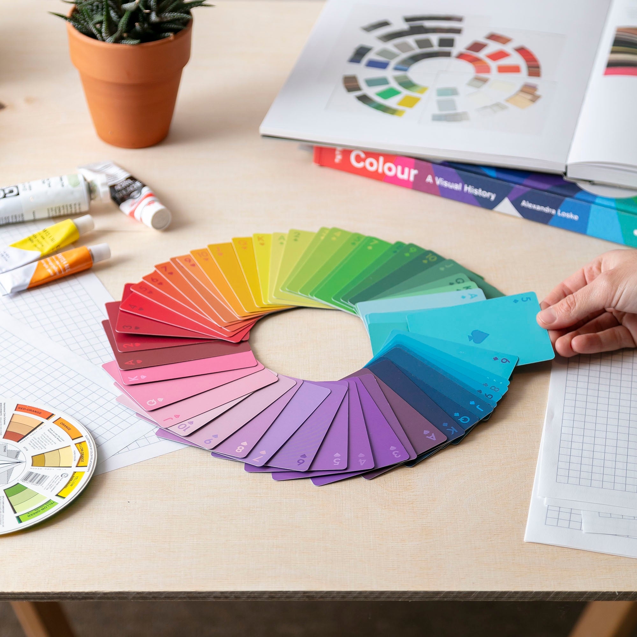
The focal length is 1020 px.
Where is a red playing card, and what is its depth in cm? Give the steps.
Position in the image: (172, 352)
Endpoints: (113, 353), (249, 349)
Size in the image = √((249 − 113)² + (353 − 349)²) = 136 px
Physical size ≈ 8.4 cm
Depth = focal length × physical size ÷ size in the image = 1020 × 8.4 ÷ 136 = 63.0 cm
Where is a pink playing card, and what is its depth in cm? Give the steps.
Position in the image: (175, 385)
Endpoints: (121, 390), (262, 367)
Size in the image = √((262 − 121)² + (390 − 367)²) = 143 px
Physical size ≈ 8.5 cm
Depth = focal length × physical size ÷ size in the image = 1020 × 8.5 ÷ 143 = 60.6 cm
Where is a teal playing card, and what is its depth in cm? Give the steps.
Position in the image: (490, 326)
Endpoints: (407, 317), (547, 332)
Size in the image = √((547 − 407)² + (332 − 317)²) = 141 px
Physical size ≈ 8.9 cm
Depth = focal length × physical size ÷ size in the image = 1020 × 8.9 ÷ 141 = 64.4 cm
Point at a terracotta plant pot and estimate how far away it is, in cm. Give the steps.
Position in the image: (130, 84)
Endpoints: (67, 22), (160, 140)
Size in the image = √((160 − 67)² + (140 − 22)²) = 150 px
Physical size ≈ 11.0 cm
Depth = focal length × physical size ÷ size in the image = 1020 × 11.0 ÷ 150 = 74.8 cm
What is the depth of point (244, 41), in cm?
93.6
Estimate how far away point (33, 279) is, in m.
0.671
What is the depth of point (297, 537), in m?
0.550
